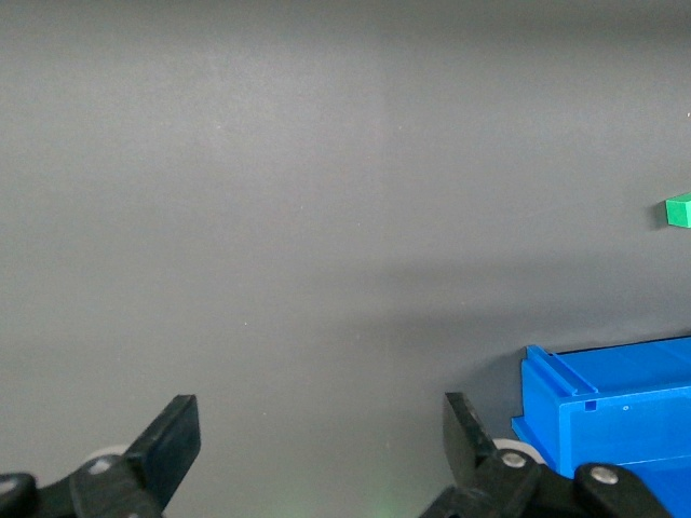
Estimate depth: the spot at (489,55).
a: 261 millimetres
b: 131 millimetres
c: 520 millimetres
c
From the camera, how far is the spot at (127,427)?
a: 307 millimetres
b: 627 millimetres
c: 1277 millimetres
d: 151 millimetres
b
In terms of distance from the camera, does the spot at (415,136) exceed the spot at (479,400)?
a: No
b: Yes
a
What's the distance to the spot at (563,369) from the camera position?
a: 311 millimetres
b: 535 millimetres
b
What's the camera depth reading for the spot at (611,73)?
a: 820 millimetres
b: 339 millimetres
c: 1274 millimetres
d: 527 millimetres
d
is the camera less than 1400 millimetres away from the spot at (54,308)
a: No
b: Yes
b
